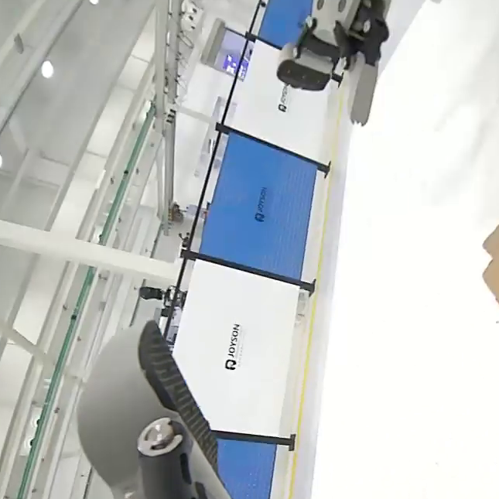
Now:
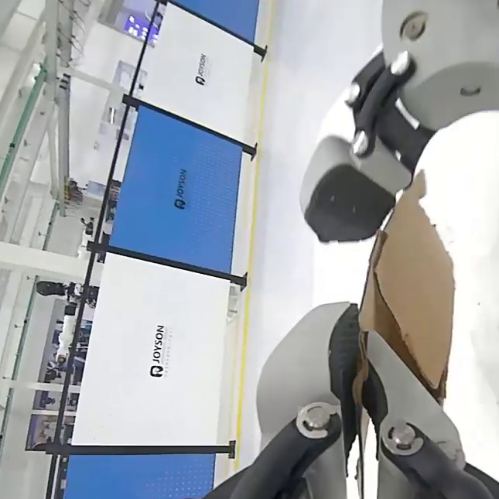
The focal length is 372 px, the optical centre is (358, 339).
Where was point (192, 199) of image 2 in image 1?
[270, 213]
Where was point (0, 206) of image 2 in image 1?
[114, 225]
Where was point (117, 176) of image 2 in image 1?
[208, 197]
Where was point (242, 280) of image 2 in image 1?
[311, 286]
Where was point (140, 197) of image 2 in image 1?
[226, 212]
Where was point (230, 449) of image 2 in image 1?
[290, 441]
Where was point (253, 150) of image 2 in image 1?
[326, 168]
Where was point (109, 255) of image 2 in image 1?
[198, 262]
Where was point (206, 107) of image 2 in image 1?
[287, 131]
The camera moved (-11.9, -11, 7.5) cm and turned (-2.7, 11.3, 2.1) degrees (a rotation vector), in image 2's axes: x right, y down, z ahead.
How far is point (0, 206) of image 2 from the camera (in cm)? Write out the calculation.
In image 1: (114, 225)
Lens distortion: too large to triangulate
Depth ≈ 418.5 cm
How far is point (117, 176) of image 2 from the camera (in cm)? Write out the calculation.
In image 1: (208, 197)
Lens distortion: too large to triangulate
Depth ≈ 291.2 cm
